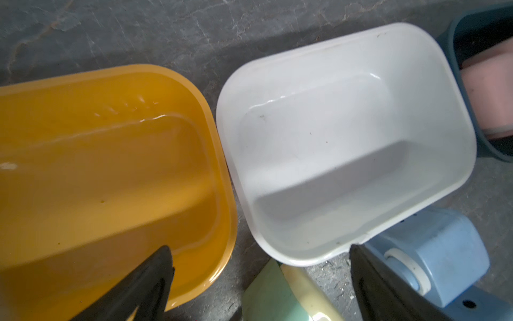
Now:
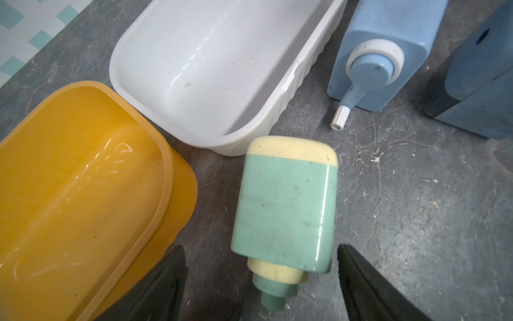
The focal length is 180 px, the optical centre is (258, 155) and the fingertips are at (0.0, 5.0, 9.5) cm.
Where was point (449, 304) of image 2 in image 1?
out of view
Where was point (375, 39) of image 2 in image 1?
[423, 271]
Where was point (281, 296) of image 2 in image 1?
out of view
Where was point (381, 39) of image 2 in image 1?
[426, 275]
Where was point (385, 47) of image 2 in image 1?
[424, 283]
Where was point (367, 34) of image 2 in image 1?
[422, 264]
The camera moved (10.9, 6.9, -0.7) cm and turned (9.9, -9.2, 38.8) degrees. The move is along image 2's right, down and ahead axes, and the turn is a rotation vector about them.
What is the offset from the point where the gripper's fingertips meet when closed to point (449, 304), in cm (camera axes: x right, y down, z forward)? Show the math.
Same point in image 1: out of view, so can't triangulate
Depth by eye: about 13.0 cm
Right of the camera: about 13.9 cm
Down from the camera: about 10.2 cm
Offset = (right, down, depth) - fingertips = (13.9, 10.2, 13.0) - (0.0, 5.0, 9.5) = (13.9, 5.2, 3.5) cm
If I closed now, would that point be between the fingertips? no
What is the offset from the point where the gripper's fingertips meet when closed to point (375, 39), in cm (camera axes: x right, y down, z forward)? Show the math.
Same point in image 1: (423, 271)
Lens distortion: small
Without the rotation = (423, 271) rotated by (-9.9, 9.2, -38.8) degrees = (568, 160)
Shift in x = 568 - 375 = 193 px
Pixels from centre = 568 - 258 = 310 px
Depth = (focal length * move right - pixels from centre * move ahead) / shift = (180 * 10.9 - 310 * (-0.7)) / 193 = (1962 - (-217)) / 193 = 2179 / 193 = 11.3 cm
Right of the camera: about 7.4 cm
Down from the camera: about -6.9 cm
Offset = (right, down, depth) - fingertips = (7.4, -6.9, 11.3) - (0.0, 5.0, 9.5) = (7.4, -11.9, 1.8) cm
If I closed now, would that point be between the fingertips? no
